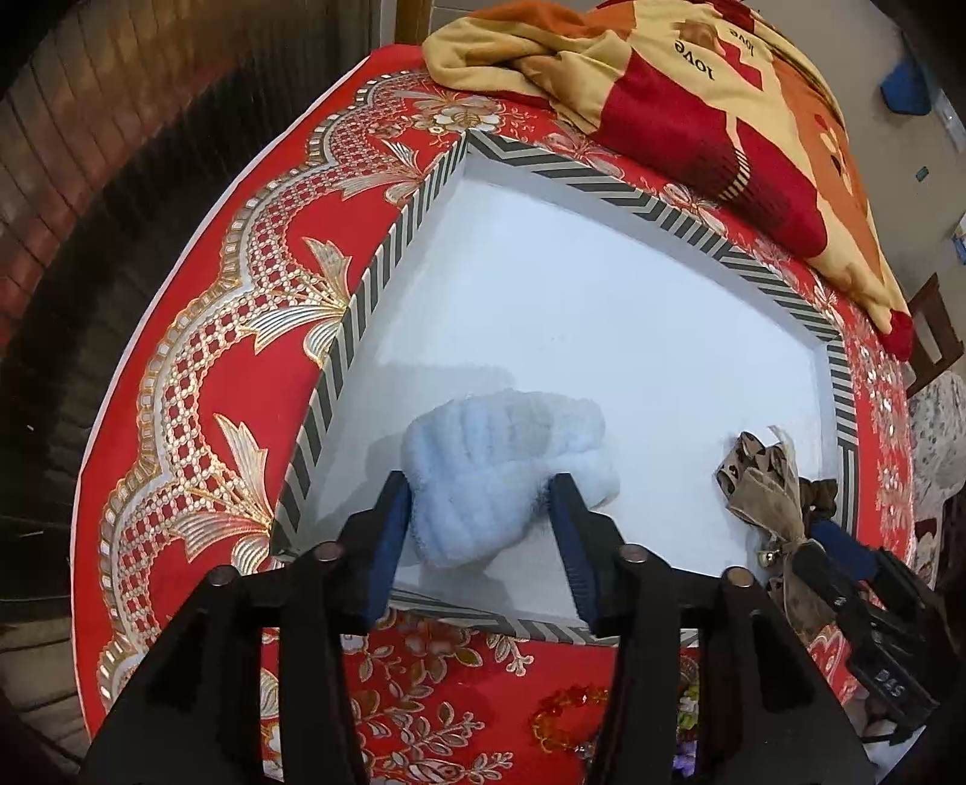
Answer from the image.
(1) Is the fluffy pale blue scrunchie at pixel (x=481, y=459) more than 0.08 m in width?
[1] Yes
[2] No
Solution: 2
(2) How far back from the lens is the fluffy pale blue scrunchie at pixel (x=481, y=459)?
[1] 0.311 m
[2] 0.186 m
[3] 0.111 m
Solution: 3
